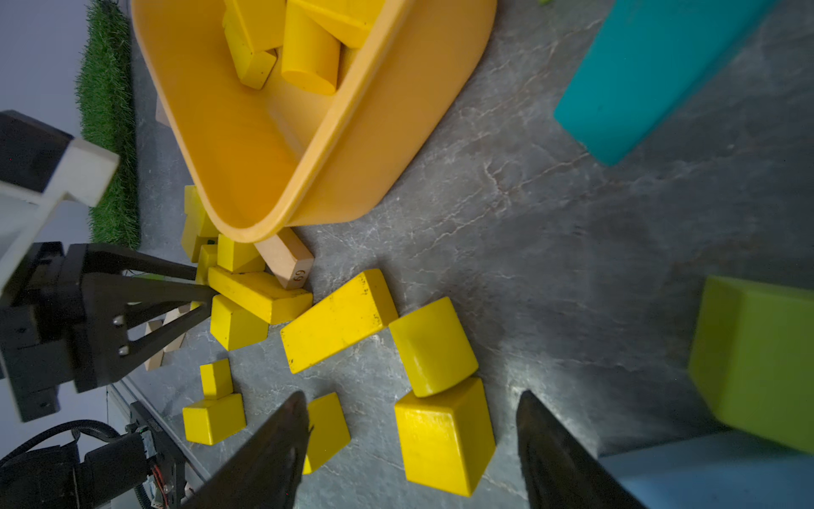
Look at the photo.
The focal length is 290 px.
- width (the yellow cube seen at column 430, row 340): 3 cm
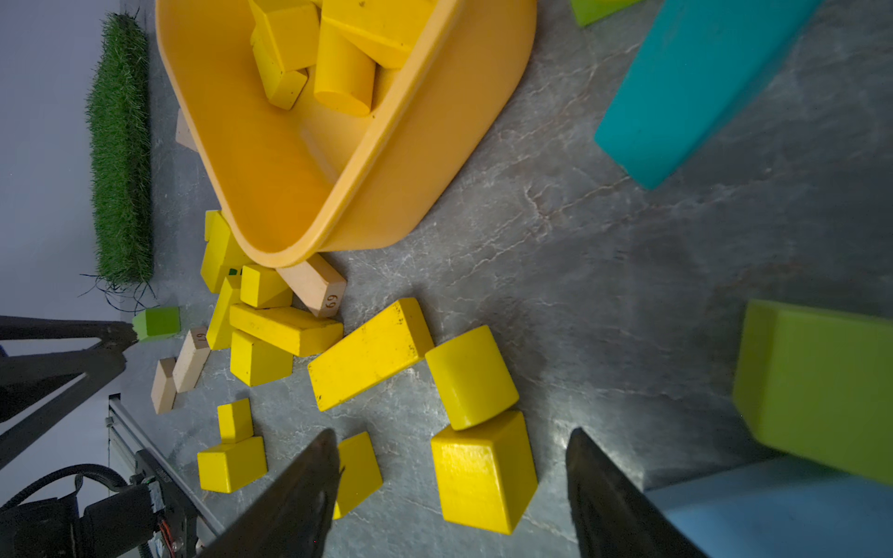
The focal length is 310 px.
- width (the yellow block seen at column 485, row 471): 4 cm
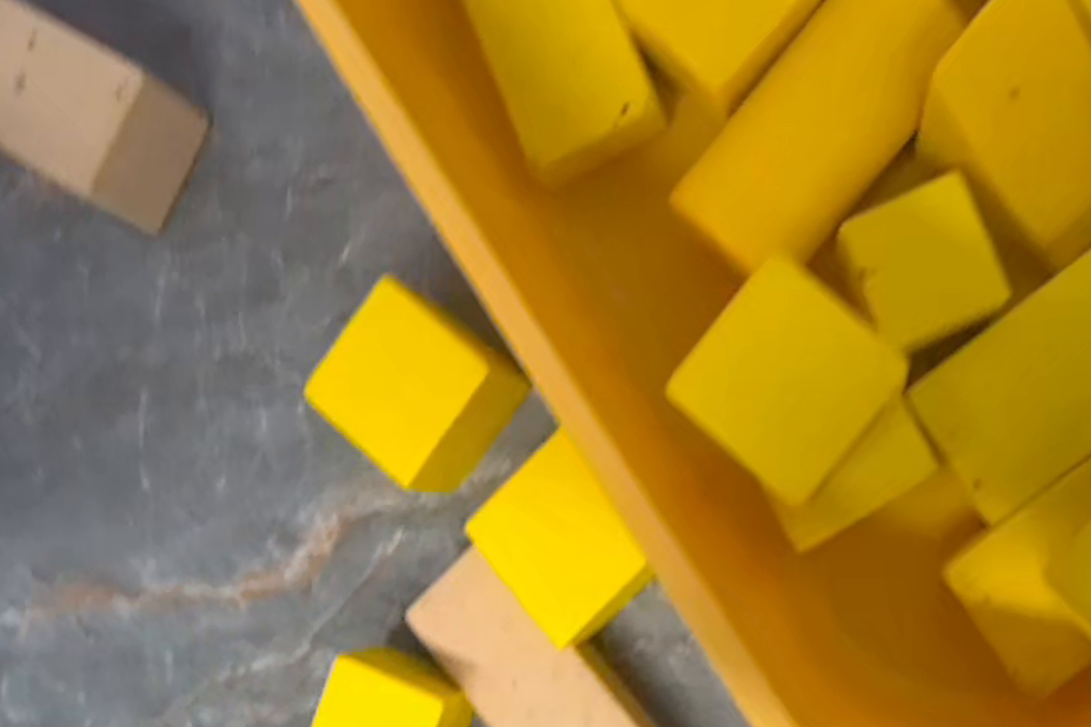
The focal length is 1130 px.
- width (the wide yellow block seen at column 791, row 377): 3 cm
